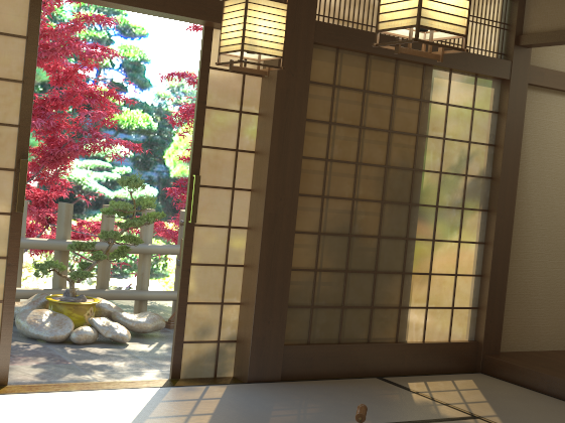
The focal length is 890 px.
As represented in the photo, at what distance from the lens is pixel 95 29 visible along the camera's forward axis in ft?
37.8

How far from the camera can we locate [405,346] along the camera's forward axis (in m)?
6.46

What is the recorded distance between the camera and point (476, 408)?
5645 mm

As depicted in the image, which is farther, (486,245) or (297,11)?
(486,245)

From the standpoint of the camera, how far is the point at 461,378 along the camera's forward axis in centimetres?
652

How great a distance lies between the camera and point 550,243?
7216mm

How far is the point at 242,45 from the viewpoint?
12.7 ft

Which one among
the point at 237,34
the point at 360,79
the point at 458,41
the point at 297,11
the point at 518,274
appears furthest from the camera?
the point at 518,274

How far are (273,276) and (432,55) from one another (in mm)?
2925

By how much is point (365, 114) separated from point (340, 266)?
41.8 inches

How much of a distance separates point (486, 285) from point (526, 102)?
145 centimetres

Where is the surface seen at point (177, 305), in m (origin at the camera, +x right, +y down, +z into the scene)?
(-0.66, 0.59, 5.64)

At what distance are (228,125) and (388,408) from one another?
202 cm

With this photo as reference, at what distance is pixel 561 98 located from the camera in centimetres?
714

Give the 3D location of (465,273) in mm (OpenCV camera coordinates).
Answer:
(1385, 467, 6782)

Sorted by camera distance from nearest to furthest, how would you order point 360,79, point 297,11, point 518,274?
point 297,11 < point 360,79 < point 518,274

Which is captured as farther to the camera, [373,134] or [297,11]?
[373,134]

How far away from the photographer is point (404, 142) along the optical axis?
6.36 metres

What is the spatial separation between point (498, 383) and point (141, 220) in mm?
3100

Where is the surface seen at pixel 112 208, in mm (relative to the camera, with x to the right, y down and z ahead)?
(-1411, -21, 7382)

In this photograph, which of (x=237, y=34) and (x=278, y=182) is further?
(x=278, y=182)

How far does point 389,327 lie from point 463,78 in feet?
6.29

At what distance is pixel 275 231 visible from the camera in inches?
226
